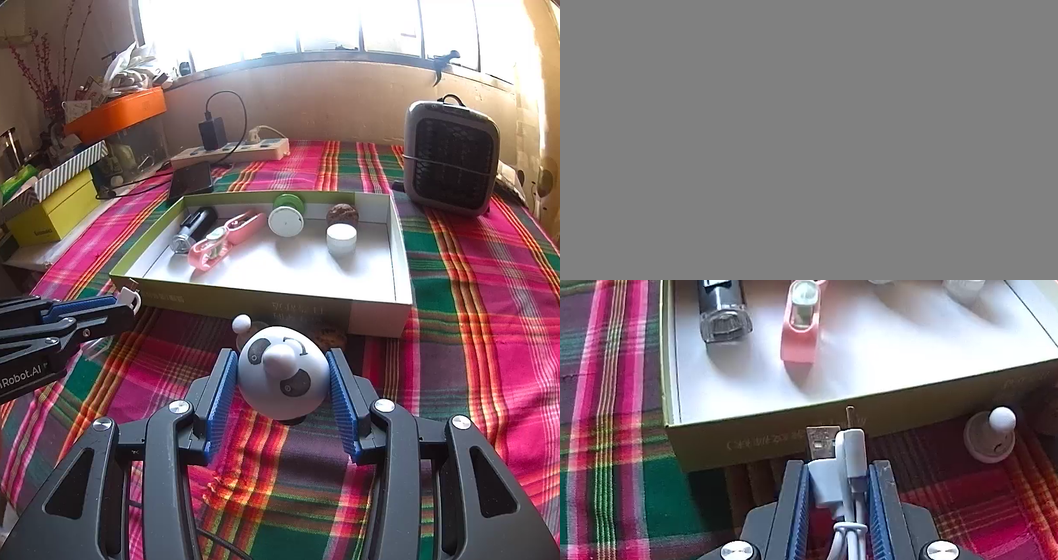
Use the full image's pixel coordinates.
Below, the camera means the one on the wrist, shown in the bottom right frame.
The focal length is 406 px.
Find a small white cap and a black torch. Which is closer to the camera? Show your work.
Small white cap: at (964, 280), depth: about 24.9 cm
Black torch: at (722, 291), depth: about 20.6 cm
Compare the depths: 20.6 < 24.9
Answer: black torch
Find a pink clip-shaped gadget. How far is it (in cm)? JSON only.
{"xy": [802, 318], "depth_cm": 20.6}
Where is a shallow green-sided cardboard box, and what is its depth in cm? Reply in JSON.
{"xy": [772, 443], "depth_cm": 16.0}
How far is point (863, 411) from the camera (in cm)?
16.2
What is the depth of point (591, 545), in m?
0.134
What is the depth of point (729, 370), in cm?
20.0
